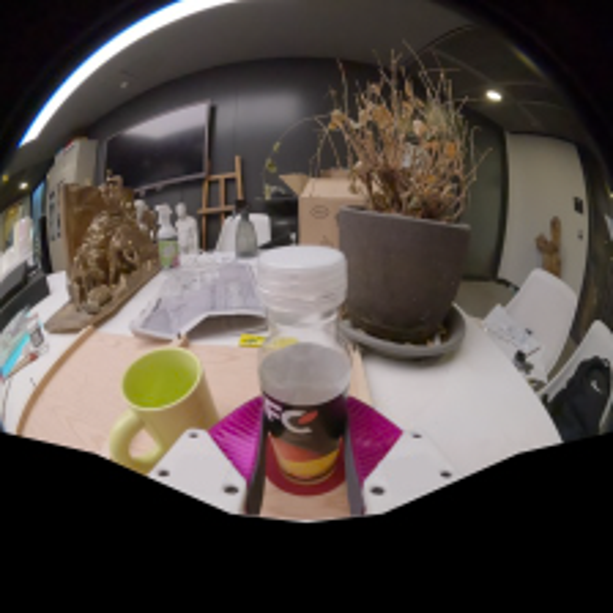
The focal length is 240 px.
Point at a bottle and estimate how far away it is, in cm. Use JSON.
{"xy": [305, 362], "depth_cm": 9.5}
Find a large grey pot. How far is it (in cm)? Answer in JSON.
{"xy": [406, 272], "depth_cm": 29.1}
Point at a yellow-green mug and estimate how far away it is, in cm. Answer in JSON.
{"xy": [168, 392], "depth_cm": 20.4}
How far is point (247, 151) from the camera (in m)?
1.91
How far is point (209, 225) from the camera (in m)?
2.22
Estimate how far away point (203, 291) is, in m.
0.53
